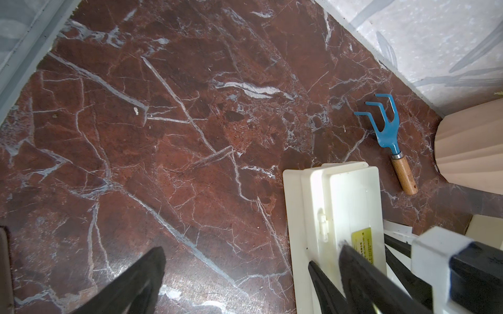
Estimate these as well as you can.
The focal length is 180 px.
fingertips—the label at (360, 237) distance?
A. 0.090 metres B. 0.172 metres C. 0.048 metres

B

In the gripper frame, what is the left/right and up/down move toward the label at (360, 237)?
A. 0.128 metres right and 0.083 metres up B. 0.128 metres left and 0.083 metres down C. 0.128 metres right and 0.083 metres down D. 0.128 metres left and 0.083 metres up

C

